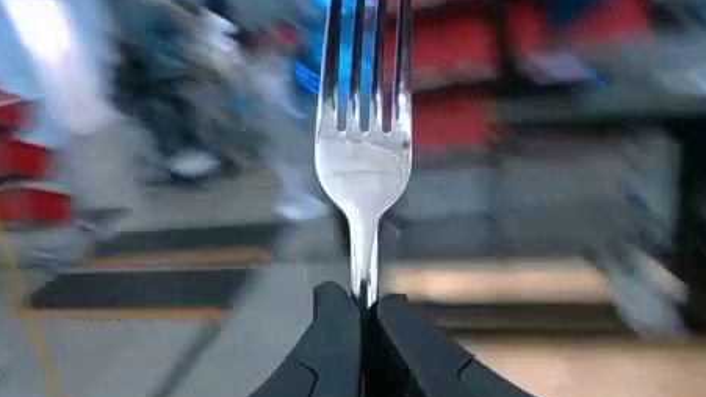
Judging by depth only, is the surface at (x=166, y=97) nearer to the viewer than the surface at (x=476, y=294)? True or false?
false
